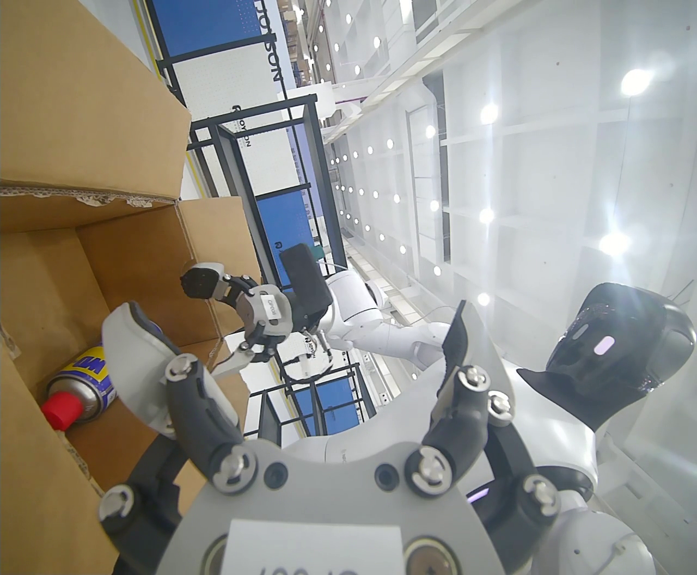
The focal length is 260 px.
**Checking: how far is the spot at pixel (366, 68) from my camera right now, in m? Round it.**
6.4 meters

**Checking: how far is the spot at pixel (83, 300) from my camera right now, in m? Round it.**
0.3 meters

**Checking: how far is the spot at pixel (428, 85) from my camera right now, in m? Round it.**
5.7 meters

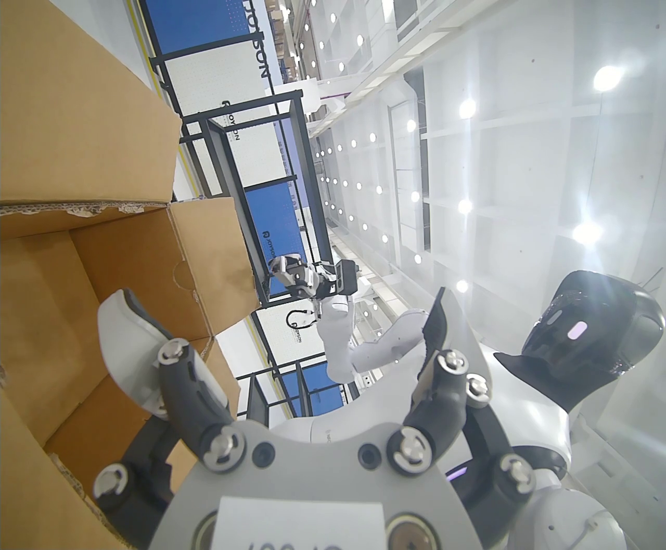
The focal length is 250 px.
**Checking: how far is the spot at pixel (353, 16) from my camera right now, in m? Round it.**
5.8 meters

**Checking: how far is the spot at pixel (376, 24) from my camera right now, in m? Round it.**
5.3 meters

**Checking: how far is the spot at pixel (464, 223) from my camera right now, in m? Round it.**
5.3 meters

